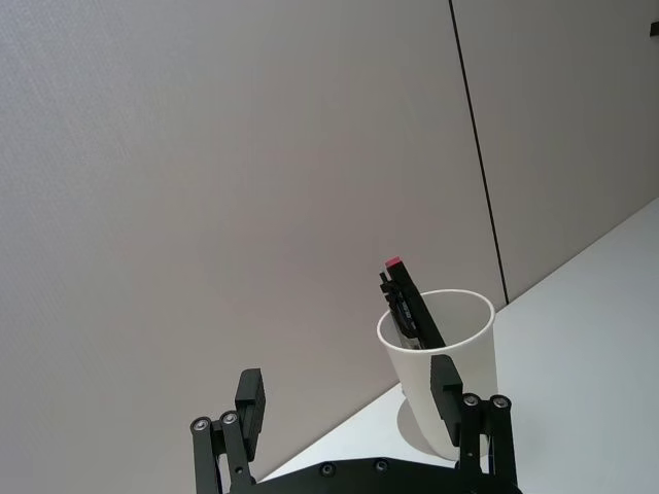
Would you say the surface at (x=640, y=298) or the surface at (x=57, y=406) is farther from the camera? the surface at (x=640, y=298)
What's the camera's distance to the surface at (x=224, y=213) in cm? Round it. ~31 centimeters
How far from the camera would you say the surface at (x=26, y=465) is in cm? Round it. ~26 centimeters
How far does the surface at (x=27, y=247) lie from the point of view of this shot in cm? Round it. ~25 centimeters
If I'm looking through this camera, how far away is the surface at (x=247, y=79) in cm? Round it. ~31 centimeters
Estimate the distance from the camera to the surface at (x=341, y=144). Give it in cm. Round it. ~36 centimeters
